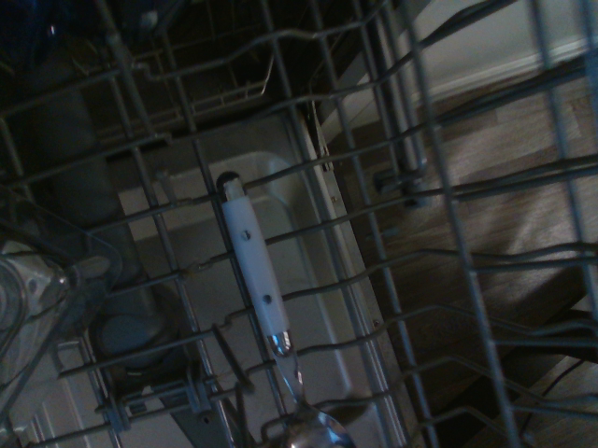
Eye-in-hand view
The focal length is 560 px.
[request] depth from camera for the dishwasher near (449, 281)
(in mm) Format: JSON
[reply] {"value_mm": 997}
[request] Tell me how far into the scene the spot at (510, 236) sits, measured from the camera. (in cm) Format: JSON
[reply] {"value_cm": 100}
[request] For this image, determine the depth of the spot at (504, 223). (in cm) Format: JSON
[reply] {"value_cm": 99}
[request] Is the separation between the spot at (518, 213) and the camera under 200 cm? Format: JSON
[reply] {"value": true}
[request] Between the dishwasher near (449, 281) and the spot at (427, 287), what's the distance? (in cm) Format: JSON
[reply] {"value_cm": 4}
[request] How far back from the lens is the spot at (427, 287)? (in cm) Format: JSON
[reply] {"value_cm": 99}
